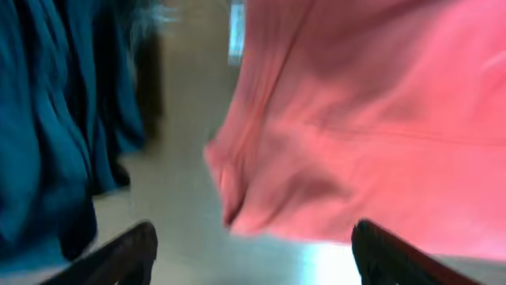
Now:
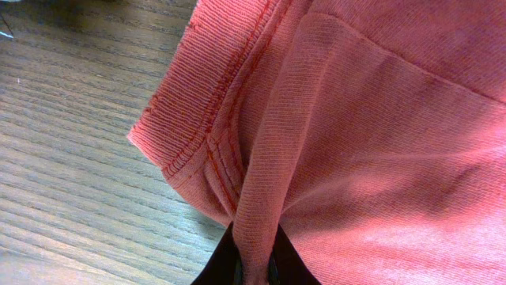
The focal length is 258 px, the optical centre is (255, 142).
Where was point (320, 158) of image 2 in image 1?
[246, 185]
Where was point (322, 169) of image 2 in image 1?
[248, 189]
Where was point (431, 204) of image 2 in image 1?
[299, 198]
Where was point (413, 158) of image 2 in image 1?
[284, 179]
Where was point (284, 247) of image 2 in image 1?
on the gripper
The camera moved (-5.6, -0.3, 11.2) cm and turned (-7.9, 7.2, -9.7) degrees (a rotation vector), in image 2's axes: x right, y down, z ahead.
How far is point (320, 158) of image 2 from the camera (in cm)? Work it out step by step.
Match in image 1: (246, 185)
Lens distortion: small
With the camera's turn undone = (246, 185) rotated by (7.9, -7.2, 9.7) degrees = (209, 145)
Parallax in x = 209 - 320 = -111 px
Pixels from centre = 209 - 255 = -46 px
Depth = (focal length * move right - pixels from centre * move ahead) / parallax = (258 * (-5.6) - (-46) * 11.2) / (-111) = (-1444.8 - (-515.2)) / (-111) = -929.6 / (-111) = 8.4 cm
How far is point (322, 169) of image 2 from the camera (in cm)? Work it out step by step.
Match in image 1: (248, 189)
Lens distortion: small
With the camera's turn undone = (248, 189) rotated by (7.9, -7.2, 9.7) degrees = (211, 149)
Parallax in x = 211 - 322 = -111 px
Pixels from centre = 211 - 255 = -44 px
Depth = (focal length * move right - pixels from centre * move ahead) / parallax = (258 * (-5.6) - (-44) * 11.2) / (-111) = (-1444.8 - (-492.8)) / (-111) = -952 / (-111) = 8.6 cm
